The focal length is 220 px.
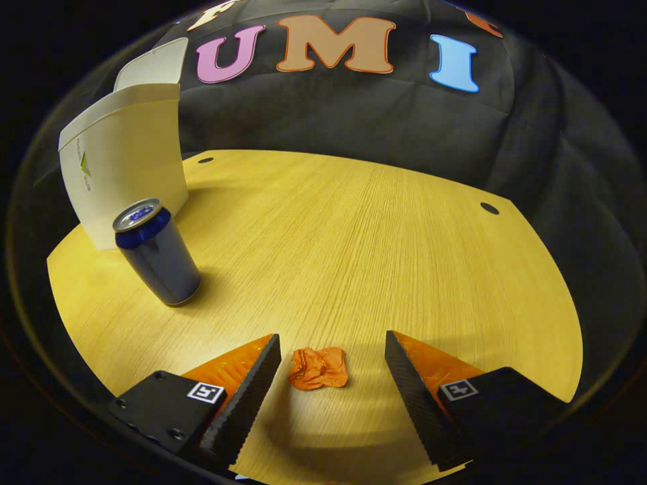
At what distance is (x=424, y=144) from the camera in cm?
56.7

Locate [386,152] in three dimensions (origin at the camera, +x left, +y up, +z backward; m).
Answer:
(-0.193, 0.322, -0.625)

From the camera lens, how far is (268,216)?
1.040 feet

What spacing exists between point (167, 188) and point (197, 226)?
0.306 ft

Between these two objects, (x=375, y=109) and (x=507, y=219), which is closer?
(x=507, y=219)

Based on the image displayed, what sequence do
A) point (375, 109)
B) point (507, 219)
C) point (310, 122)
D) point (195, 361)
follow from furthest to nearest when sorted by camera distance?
point (310, 122), point (375, 109), point (507, 219), point (195, 361)

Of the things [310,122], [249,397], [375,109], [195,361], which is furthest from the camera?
[310,122]

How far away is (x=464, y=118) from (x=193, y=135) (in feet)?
3.152

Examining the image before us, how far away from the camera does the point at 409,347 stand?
0.114 m

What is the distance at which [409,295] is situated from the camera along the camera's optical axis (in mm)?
207

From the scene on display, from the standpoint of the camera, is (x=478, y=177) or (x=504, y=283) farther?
(x=478, y=177)

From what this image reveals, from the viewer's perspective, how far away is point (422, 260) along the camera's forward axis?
0.252 m

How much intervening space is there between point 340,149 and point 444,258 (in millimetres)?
550

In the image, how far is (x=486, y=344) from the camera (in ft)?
0.500

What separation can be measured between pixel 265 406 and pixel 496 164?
2.755 ft

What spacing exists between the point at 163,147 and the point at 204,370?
12.86 inches

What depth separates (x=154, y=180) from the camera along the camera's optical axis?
0.231m

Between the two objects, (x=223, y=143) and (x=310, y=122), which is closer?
(x=310, y=122)

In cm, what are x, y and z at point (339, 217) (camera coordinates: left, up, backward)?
(-2.3, 4.2, -32.2)

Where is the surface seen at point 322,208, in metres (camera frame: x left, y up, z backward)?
(0.001, 0.060, -0.341)

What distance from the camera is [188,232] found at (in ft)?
0.927

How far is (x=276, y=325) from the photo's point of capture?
17.4cm

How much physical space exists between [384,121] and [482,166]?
34.7 centimetres
